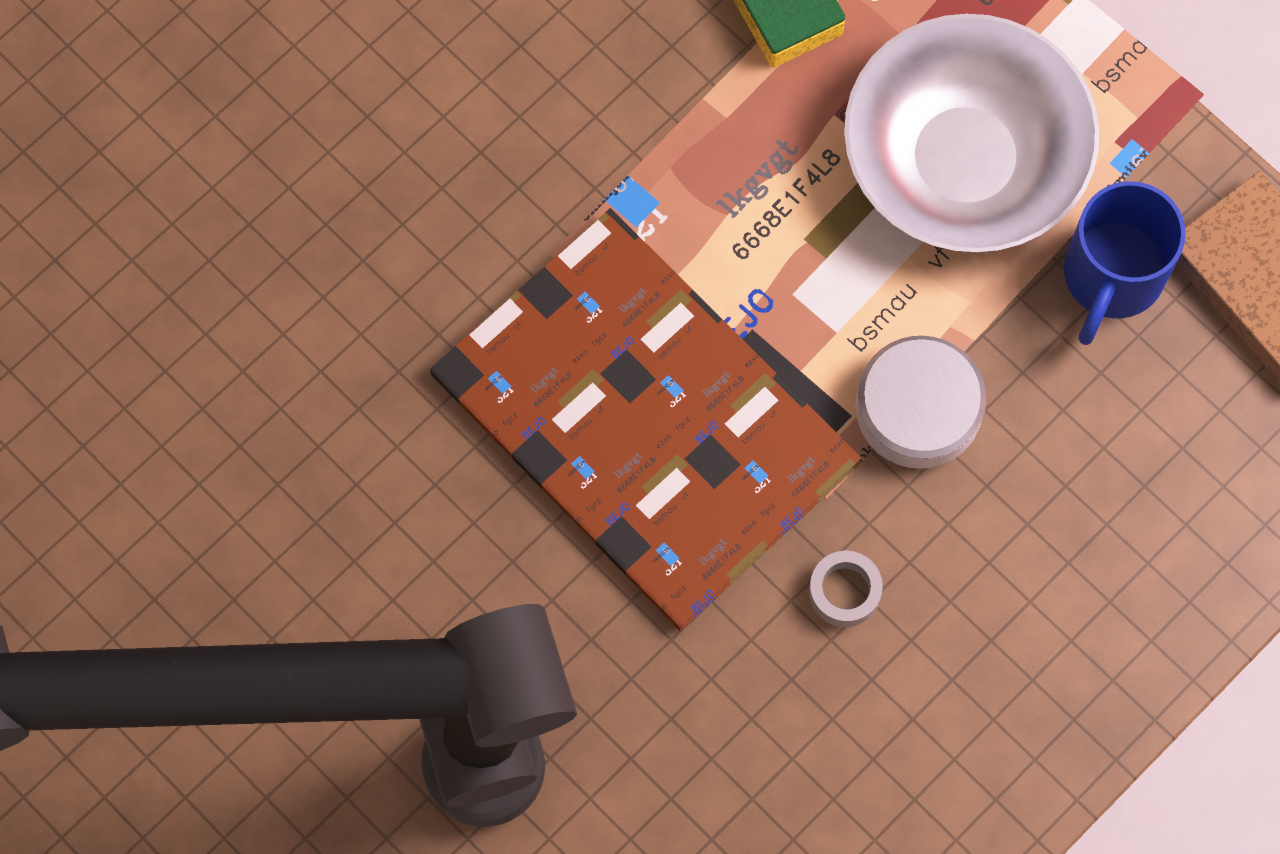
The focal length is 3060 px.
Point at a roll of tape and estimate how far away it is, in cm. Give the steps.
Position in the image: (845, 563)
Opposite edges: (833, 624), (857, 553)
Span in the image = sqrt((857 - 833)^2 + (624 - 553)^2) = 75 px
Physical span: about 5.0 cm
Depth = focal length * physical span / span in the image = 3060 * 5.0 / 75 = 204.0 cm
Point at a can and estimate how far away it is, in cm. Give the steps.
Position in the image: (920, 402)
Opposite edges: (902, 465), (938, 338)
Span in the image = sqrt((938 - 902)^2 + (465 - 338)^2) = 132 px
Physical span: about 8.9 cm
Depth = focal length * physical span / span in the image = 3060 * 8.9 / 132 = 206.3 cm
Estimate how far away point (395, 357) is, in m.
2.077
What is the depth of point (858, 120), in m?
2.086
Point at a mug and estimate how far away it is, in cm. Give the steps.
Position in the image: (1123, 252)
Opposite edges: (1079, 337), (1154, 187)
Span in the image = sqrt((1154 - 1079)^2 + (337 - 187)^2) = 168 px
Physical span: about 11.2 cm
Depth = focal length * physical span / span in the image = 3060 * 11.2 / 168 = 204.0 cm
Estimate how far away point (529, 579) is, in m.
2.035
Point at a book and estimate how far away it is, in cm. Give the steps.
Position in the image: (645, 418)
Opposite edges: (521, 288), (771, 545)
Span in the image = sqrt((771 - 521)^2 + (545 - 288)^2) = 359 px
Physical span: about 24.5 cm
Depth = focal length * physical span / span in the image = 3060 * 24.5 / 359 = 208.8 cm
